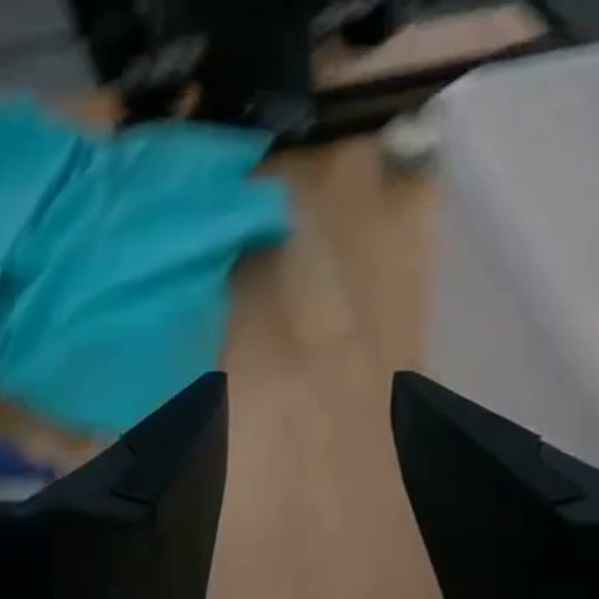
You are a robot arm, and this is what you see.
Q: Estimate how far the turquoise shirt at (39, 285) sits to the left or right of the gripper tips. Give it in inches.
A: Left by 6.6 inches
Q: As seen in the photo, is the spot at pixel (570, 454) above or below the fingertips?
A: Below
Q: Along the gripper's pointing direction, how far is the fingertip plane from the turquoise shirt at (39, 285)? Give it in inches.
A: Around 10.5 inches
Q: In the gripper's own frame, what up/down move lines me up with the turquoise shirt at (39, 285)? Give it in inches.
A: Down by 2.7 inches
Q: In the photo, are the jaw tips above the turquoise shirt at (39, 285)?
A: No
